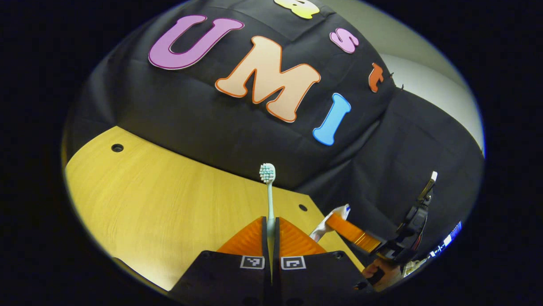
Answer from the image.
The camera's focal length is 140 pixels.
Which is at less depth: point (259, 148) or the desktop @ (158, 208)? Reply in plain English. Of point (259, 148) and the desktop @ (158, 208), the lower depth value goes to the desktop @ (158, 208).
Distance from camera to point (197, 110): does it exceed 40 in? No.
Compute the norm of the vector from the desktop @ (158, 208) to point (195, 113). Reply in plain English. The estimated distance from point (195, 113) to the desktop @ (158, 208) is 36.5 cm.
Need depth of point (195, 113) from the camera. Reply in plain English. Point (195, 113) lies at roughly 43.2 cm from the camera.
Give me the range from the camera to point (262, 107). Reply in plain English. The distance from the camera to point (262, 107) is 51.3 cm.
